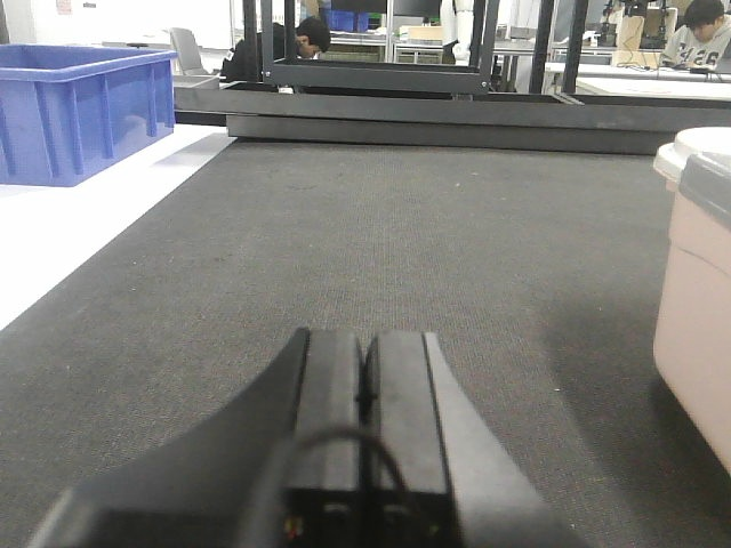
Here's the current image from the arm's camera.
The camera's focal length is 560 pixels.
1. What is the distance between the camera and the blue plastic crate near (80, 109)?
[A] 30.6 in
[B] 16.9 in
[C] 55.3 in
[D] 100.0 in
A
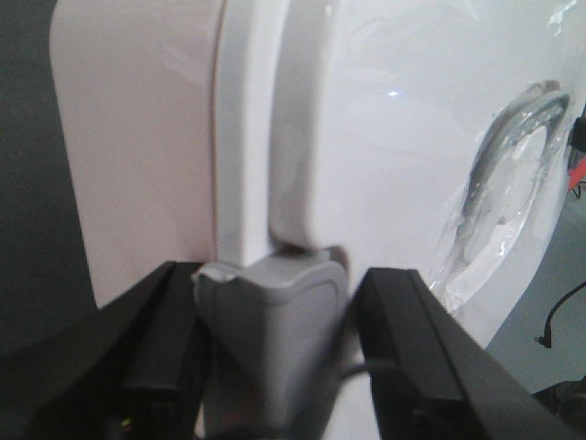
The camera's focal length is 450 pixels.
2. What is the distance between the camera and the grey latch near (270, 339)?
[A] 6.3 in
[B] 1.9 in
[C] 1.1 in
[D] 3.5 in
D
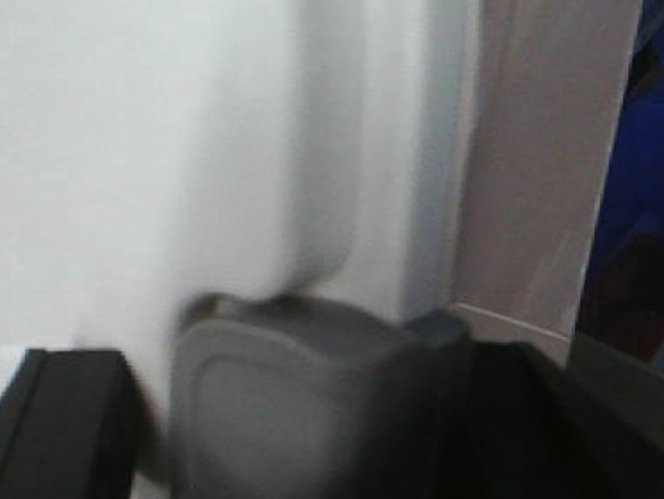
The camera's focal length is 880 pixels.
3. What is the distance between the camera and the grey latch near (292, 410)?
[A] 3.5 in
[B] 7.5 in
A
